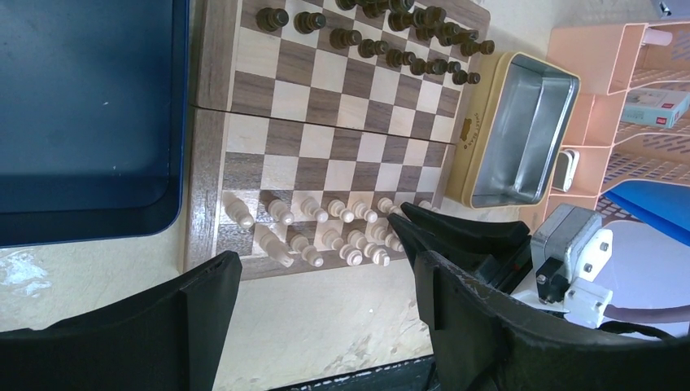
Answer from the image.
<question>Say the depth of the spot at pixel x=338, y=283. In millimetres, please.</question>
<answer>410 mm</answer>
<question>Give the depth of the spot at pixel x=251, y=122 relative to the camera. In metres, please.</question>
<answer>0.264 m</answer>
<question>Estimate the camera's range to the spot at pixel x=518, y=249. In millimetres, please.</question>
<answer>256 mm</answer>
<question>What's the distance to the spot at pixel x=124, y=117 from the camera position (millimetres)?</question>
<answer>237 mm</answer>
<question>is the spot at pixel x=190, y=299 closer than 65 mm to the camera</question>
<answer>No</answer>
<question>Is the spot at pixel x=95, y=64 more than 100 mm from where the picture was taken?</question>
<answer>Yes</answer>
